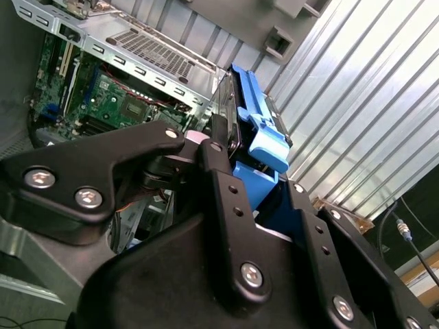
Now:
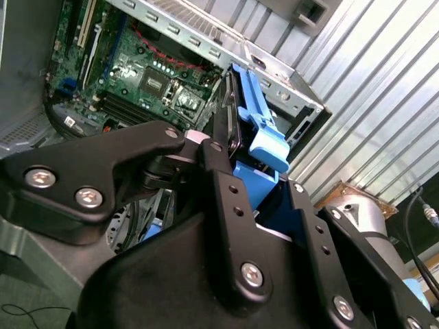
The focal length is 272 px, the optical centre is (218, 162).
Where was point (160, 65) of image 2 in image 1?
[138, 93]
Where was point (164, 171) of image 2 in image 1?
on the gripper
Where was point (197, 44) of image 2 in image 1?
[163, 84]
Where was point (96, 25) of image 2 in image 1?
[75, 59]
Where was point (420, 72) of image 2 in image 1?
[386, 97]
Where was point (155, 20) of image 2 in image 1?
[123, 63]
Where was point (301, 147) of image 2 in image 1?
hidden
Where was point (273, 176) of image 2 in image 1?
on the gripper
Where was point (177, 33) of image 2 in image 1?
[143, 74]
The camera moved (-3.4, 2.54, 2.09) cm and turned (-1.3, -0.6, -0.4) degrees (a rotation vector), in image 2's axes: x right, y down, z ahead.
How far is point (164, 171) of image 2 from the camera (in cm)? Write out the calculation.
In image 1: it moves with the camera, so can't triangulate
Depth ~ 10.4 cm
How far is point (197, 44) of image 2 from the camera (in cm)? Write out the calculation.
In image 1: (163, 84)
Lens distortion: small
With the camera's turn undone = (163, 84) rotated by (1.3, 0.6, 0.4) degrees = (166, 77)
Parallax in y = 77 - 44 = 33 px
Pixels from centre = 77 - 162 = -85 px
Depth = (focal length * move down - pixels from centre * move ahead) / parallax = (272 * 2.54 - (-85) * 2.09) / 33 = (690.88 - (-177.65)) / 33 = 868.53 / 33 = 26.3 cm
